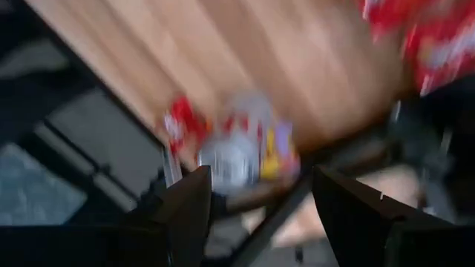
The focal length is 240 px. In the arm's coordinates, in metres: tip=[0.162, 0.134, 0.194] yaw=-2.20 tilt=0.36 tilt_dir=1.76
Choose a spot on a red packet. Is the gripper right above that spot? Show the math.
Red packet: at (439, 49)
Going straight down, the gripper lands at: (296, 48)
Error right in the image ≈ 0.128 m
Error up in the image ≈ 0.016 m
Image right, in the arm's axes = (cos(yaw), sin(yaw)) = (cos(-2.20), sin(-2.20)) = (-0.589, -0.808)
Image up, in the arm's axes = (-sin(yaw), cos(yaw)) = (0.808, -0.589)
Move = error right × image right + error up × image up = 0.128 × (-0.589, -0.808) + 0.016 × (0.808, -0.589) = (-0.062, -0.113) m
Goal = tip + move = (0.162, 0.134) + (-0.062, -0.113) = (0.100, 0.021) m
Distance to move = √((-0.062)² + (-0.113)²) = 0.129 m
Lined up (within 0.02 m)? 0.129 ≥ 0.02, so no
